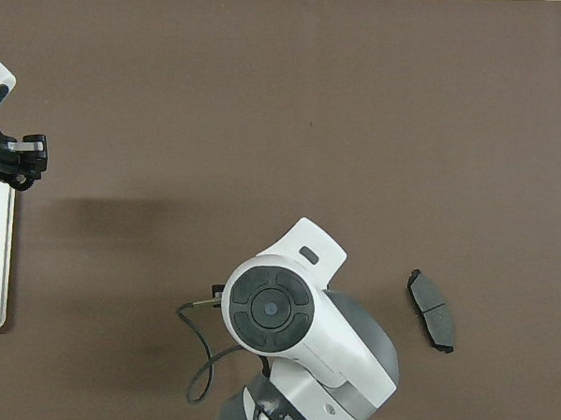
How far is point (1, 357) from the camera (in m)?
0.850
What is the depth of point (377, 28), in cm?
92.7
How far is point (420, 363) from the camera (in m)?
0.860
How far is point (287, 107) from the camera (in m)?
0.906
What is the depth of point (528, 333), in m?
0.863
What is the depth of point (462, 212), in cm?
88.9
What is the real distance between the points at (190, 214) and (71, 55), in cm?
28.8
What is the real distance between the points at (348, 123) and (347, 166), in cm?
6.1
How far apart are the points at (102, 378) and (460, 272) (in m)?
0.503
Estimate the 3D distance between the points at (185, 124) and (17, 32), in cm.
28.3
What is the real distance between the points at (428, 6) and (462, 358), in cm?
50.6
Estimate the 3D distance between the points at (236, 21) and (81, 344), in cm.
50.2
